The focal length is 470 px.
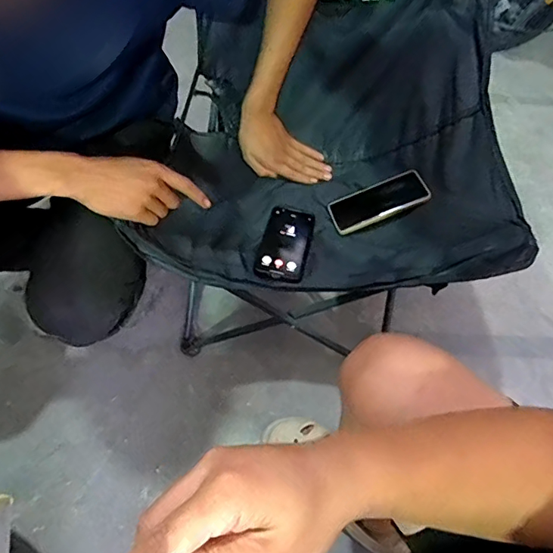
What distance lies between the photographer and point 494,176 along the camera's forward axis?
2.302 feet

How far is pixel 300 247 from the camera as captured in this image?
75.2 centimetres

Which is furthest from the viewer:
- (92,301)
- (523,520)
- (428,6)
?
(428,6)

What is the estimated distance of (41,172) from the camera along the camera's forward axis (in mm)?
582

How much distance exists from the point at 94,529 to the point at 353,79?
872mm

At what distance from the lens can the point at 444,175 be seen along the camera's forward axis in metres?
0.758

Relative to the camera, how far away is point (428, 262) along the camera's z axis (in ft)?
2.192

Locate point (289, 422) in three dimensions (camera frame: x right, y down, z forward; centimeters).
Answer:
(2.2, 26.1, 83.9)

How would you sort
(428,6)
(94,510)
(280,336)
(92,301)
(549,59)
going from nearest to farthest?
(92,301) → (428,6) → (94,510) → (280,336) → (549,59)

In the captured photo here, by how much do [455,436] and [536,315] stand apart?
0.826m

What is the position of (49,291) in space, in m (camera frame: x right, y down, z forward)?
(-0.277, 0.018, 0.565)

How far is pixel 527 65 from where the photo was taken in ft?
5.038

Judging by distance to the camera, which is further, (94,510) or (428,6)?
(94,510)

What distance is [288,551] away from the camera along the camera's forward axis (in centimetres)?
25.9

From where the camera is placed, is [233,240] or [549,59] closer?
[233,240]

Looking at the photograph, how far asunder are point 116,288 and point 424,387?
1.345 feet

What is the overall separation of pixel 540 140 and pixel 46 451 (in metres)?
1.418

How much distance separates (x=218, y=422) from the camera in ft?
2.867

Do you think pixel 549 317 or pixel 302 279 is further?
pixel 549 317

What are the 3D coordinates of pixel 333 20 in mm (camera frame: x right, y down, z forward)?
(91, -416, 754)

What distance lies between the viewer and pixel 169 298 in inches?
39.03

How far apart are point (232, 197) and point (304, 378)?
389 millimetres

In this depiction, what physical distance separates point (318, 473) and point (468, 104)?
2.157ft
